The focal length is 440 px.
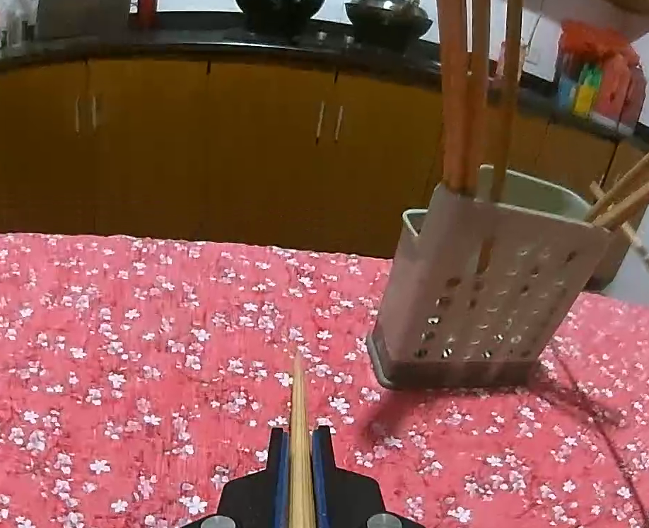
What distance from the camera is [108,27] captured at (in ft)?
4.68

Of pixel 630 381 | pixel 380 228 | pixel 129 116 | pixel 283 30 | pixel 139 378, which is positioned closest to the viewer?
pixel 139 378

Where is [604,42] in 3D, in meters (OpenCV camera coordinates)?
(1.318, -1.103, 1.559)

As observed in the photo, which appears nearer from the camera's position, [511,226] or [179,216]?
[511,226]

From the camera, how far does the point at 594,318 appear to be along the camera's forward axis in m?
0.43

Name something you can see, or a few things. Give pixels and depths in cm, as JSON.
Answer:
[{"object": "pale wooden chopstick", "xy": [300, 509], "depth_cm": 8.3}, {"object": "red flowered tablecloth", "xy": [19, 402], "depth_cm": 21.0}, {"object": "perforated beige utensil holder", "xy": [486, 289], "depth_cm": 24.8}]

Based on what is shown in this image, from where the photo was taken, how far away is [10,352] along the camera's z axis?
24.1 cm

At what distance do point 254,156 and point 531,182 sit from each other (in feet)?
3.80

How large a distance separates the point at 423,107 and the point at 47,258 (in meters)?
1.24

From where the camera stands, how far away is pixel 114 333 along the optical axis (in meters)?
0.28

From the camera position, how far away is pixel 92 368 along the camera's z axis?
249 millimetres

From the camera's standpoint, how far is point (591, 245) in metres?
0.24

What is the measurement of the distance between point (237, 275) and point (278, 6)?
124.0cm

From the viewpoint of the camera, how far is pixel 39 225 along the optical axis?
51.59 inches

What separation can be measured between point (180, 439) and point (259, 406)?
53 millimetres

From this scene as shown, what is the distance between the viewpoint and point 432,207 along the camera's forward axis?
22.4 centimetres

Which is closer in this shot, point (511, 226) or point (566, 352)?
point (511, 226)

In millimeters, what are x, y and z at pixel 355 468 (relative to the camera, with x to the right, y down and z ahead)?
(18, 113, 224)
